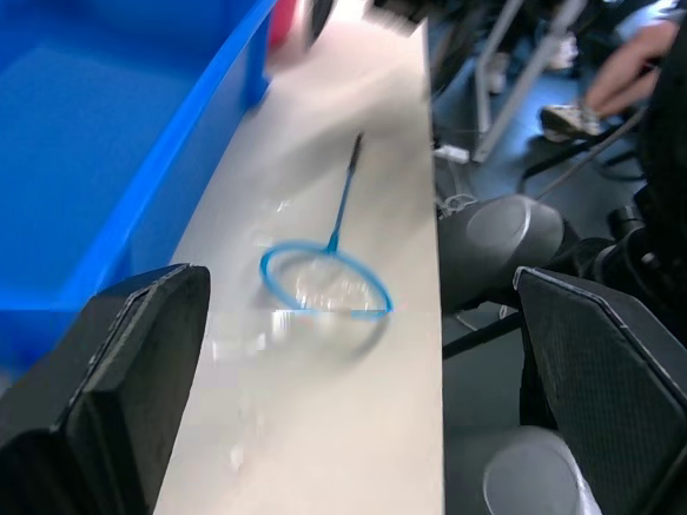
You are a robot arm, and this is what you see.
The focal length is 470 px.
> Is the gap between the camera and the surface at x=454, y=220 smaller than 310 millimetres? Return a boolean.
False
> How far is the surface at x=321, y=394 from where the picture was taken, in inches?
8.9
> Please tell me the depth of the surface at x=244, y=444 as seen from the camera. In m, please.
0.202
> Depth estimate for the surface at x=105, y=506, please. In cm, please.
6.2
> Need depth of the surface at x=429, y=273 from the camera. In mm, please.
291
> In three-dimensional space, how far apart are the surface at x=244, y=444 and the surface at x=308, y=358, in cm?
5.2
